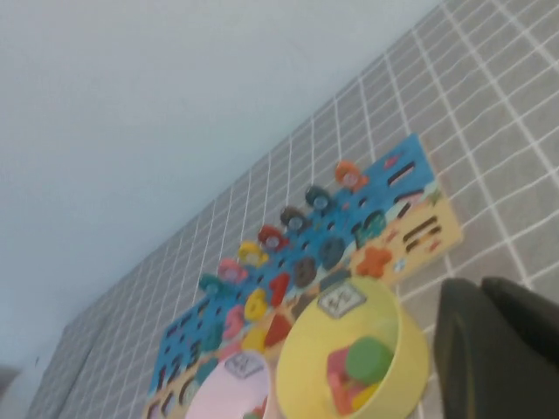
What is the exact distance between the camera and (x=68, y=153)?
873 millimetres

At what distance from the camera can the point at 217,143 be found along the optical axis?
0.841 metres

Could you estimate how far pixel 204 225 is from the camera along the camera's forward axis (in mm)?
875

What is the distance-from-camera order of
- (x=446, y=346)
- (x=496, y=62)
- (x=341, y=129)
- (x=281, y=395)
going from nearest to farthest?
(x=446, y=346) → (x=281, y=395) → (x=496, y=62) → (x=341, y=129)

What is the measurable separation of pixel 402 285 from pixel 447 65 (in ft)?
0.884

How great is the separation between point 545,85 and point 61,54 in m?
0.635

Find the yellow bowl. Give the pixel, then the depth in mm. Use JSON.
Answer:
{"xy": [302, 367], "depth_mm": 420}

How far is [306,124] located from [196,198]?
25.4 centimetres

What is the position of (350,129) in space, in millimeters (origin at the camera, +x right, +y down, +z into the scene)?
(96, -106, 652)

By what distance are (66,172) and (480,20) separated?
674 millimetres

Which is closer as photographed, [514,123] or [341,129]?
[514,123]

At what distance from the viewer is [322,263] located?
509mm

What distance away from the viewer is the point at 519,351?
0.081 metres

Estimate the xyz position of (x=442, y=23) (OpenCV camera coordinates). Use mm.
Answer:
(199, -226, 624)

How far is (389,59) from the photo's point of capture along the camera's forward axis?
26.92 inches

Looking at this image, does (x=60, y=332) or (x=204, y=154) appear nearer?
(x=204, y=154)

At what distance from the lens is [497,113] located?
1.477 feet

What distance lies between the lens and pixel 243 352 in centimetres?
47.9
